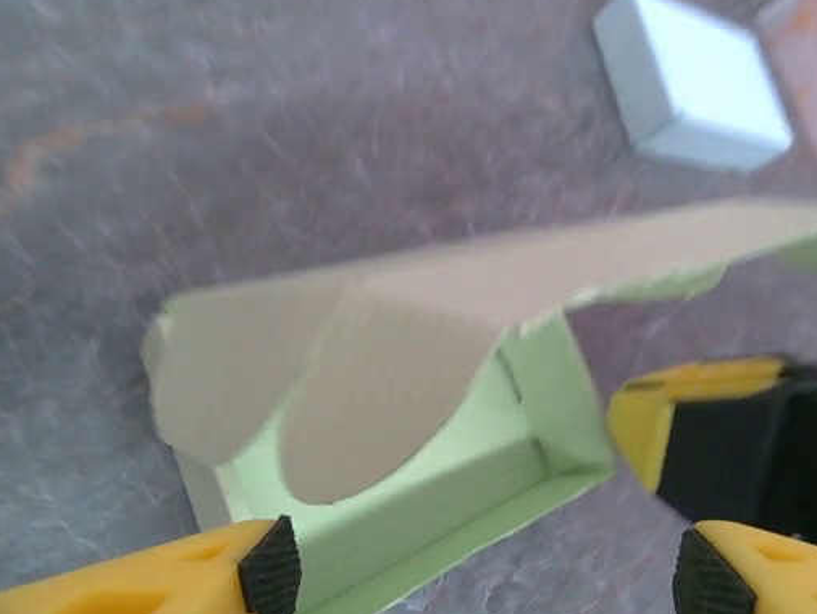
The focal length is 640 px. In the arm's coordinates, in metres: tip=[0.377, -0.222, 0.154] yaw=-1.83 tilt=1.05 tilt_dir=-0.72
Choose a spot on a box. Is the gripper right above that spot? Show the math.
Box: pixel (690, 78)
Where the gripper would land: (215, 584)
Gap right in the picture ~ 0.239 m
Gap up in the picture ~ 0.312 m
Picture right, in the arm's axes = (cos(yaw), sin(yaw)) = (cos(-1.83), sin(-1.83)) = (-0.256, -0.967)
Picture up, in the arm's axes = (-sin(yaw), cos(yaw)) = (0.967, -0.256)
Move = gap right * picture right + gap up * picture up = 0.239 * (-0.256, -0.967) + 0.312 * (0.967, -0.256) = (0.241, -0.311) m
Target = tip + move = (0.377, -0.222) + (0.241, -0.311) = (0.618, -0.533) m
Distance to move = sqrt(0.241**2 + (-0.311)**2) = 0.393 m
Lined up (within 0.02 m)? 0.393 >= 0.02, so no
